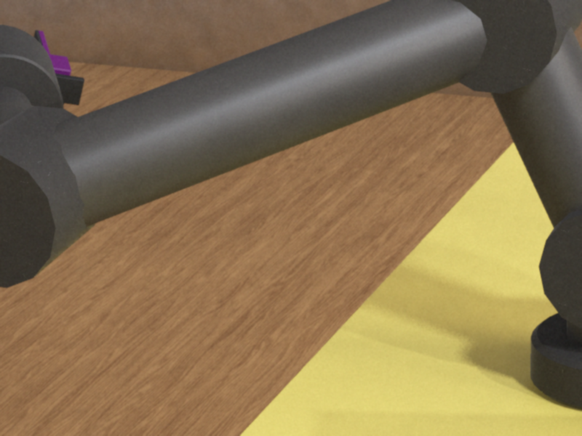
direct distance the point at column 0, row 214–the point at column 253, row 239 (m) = 2.89
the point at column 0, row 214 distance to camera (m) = 1.43
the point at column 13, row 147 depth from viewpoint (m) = 1.43
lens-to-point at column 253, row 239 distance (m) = 4.31
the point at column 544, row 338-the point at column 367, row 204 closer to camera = point at column 544, row 338
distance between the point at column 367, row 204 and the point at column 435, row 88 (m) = 2.94
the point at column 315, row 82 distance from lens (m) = 1.49
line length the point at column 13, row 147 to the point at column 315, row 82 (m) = 0.20
